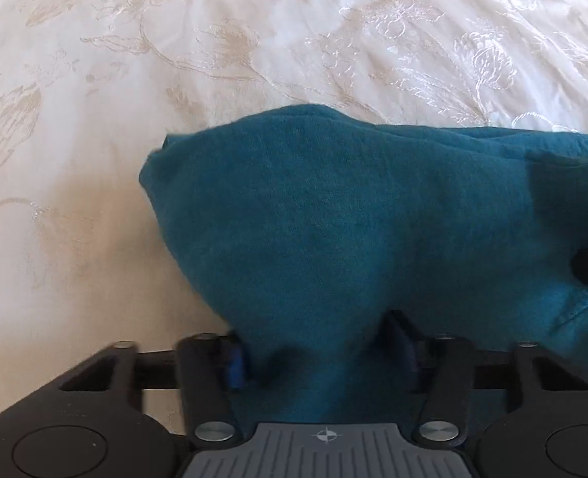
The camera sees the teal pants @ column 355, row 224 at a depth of 11.8 cm.
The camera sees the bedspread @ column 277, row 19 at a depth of 22.8 cm.
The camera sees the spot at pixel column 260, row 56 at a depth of 21.2 cm.
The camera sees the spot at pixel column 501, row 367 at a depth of 8.0 cm.
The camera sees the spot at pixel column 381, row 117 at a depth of 20.5 cm.
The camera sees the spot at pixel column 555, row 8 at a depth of 29.4 cm.
